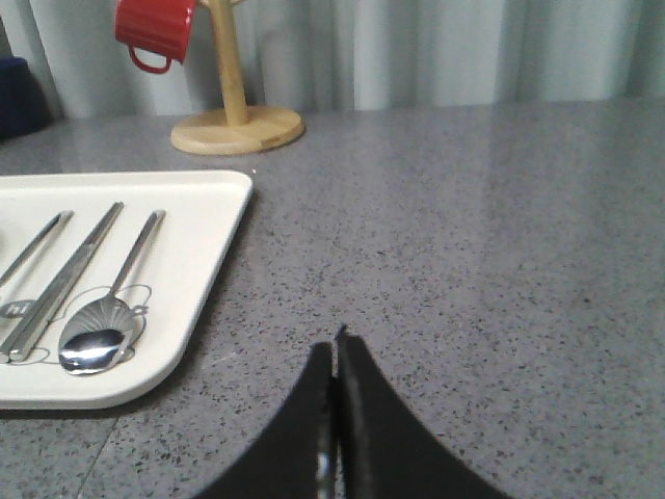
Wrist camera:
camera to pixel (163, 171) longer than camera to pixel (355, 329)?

yes

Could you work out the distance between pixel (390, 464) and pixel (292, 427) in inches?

0.7 inches

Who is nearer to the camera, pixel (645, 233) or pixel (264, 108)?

pixel (645, 233)

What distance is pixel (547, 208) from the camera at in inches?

15.5 inches

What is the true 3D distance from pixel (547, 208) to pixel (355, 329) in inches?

8.0 inches

